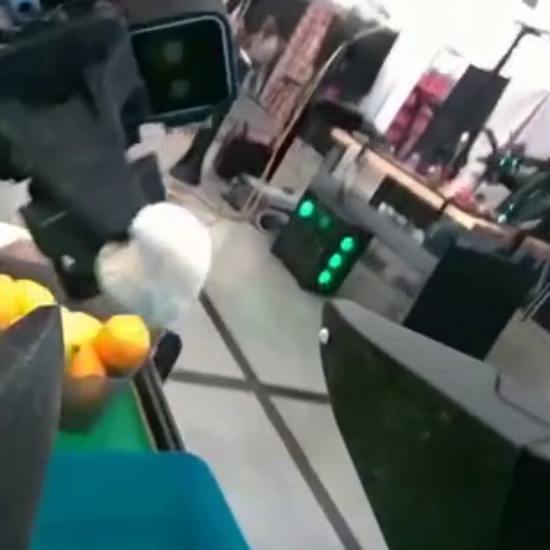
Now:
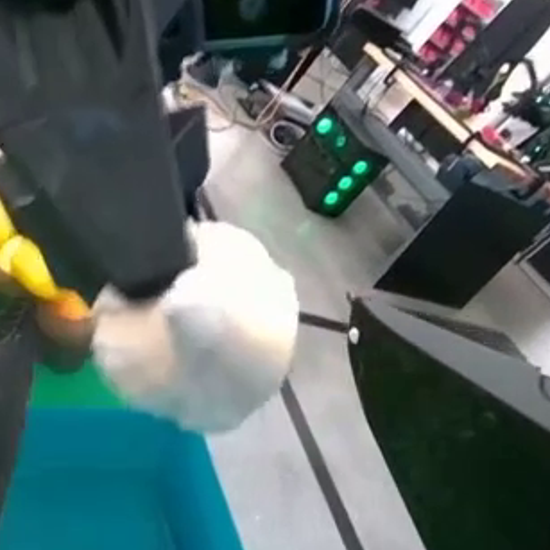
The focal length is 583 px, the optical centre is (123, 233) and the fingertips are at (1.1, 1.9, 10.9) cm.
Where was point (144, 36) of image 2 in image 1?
[110, 109]
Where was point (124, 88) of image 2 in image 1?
[102, 137]
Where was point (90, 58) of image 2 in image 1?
[80, 125]
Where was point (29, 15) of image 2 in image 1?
[46, 106]
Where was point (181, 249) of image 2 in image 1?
[142, 205]
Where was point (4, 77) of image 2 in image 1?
[36, 140]
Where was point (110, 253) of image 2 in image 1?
[105, 215]
